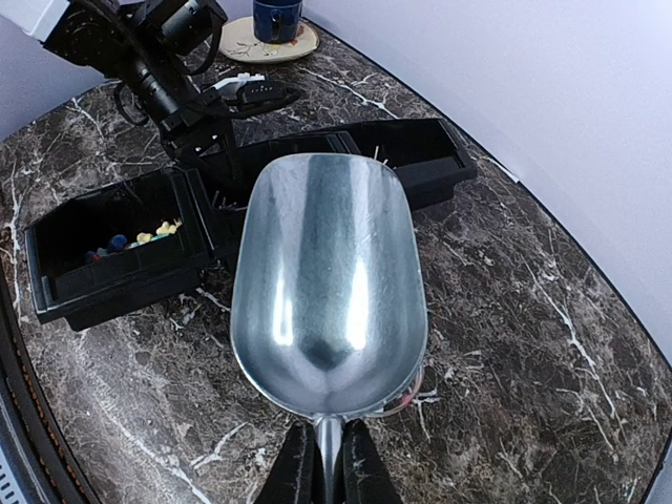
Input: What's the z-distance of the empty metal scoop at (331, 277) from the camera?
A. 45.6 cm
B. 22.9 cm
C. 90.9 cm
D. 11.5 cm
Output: D. 11.5 cm
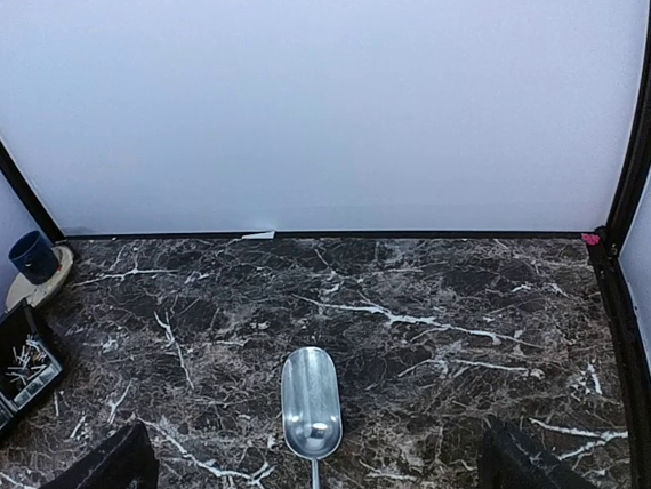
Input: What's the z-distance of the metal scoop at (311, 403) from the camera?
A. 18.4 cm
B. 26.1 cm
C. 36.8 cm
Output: C. 36.8 cm
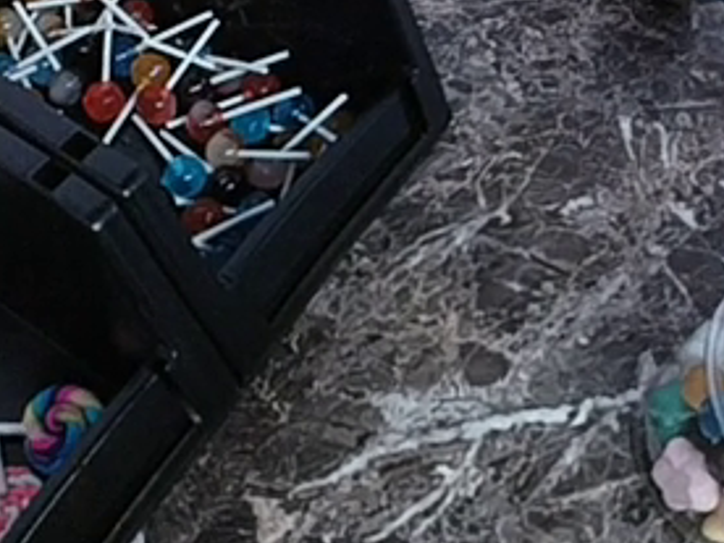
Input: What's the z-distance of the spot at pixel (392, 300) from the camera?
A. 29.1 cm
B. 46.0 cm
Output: A. 29.1 cm
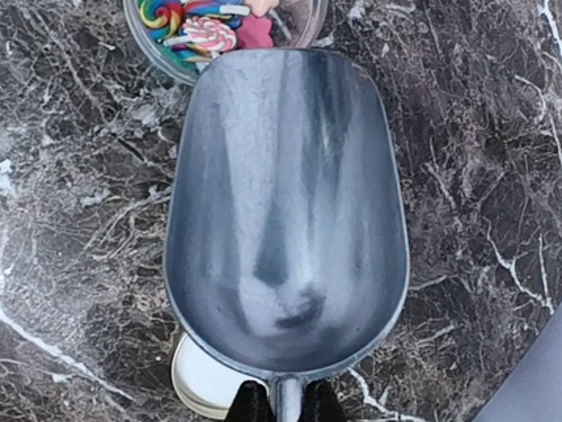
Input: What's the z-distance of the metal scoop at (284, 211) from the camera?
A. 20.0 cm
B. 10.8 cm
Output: B. 10.8 cm
